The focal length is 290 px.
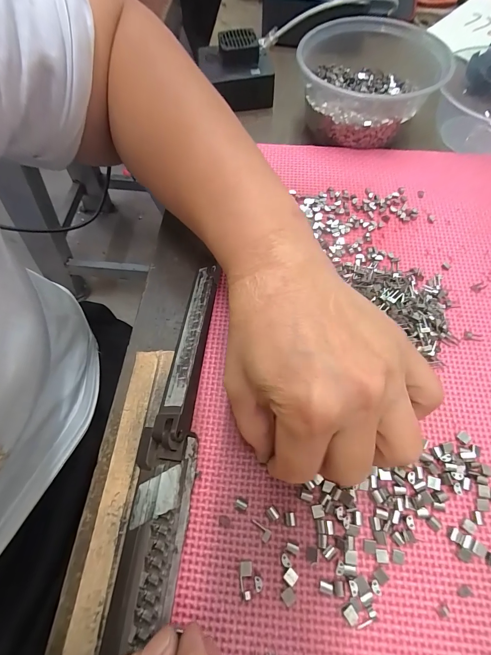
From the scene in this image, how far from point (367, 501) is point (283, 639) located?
79 millimetres

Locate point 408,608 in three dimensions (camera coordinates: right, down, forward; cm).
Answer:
(8.4, 14.5, 15.1)

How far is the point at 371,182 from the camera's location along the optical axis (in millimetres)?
268

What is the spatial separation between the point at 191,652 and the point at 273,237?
0.178 meters

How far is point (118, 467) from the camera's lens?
191 mm

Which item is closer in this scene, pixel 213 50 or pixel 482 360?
pixel 482 360

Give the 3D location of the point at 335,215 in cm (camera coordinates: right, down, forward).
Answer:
(7.7, -9.6, 25.1)

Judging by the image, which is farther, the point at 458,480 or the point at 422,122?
the point at 422,122

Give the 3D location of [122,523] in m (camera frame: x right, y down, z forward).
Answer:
(-0.075, 0.120, 0.179)

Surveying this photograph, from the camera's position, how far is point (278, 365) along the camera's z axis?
0.122 metres

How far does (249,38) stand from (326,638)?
0.505 meters

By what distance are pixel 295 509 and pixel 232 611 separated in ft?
0.189

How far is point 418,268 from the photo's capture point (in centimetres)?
23.1

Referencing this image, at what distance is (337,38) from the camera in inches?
12.19

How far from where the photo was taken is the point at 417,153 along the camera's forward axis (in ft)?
0.943

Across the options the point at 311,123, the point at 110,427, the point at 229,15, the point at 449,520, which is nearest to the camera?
the point at 449,520

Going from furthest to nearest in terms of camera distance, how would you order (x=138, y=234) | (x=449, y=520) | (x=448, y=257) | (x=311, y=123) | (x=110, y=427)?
1. (x=138, y=234)
2. (x=311, y=123)
3. (x=448, y=257)
4. (x=110, y=427)
5. (x=449, y=520)

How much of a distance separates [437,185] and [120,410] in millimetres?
326

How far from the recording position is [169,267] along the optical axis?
25.4 centimetres

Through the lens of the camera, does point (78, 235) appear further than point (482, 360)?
Yes

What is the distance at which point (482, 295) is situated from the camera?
0.223 metres

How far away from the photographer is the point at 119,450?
19.6cm

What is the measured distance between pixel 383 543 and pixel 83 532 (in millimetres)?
174
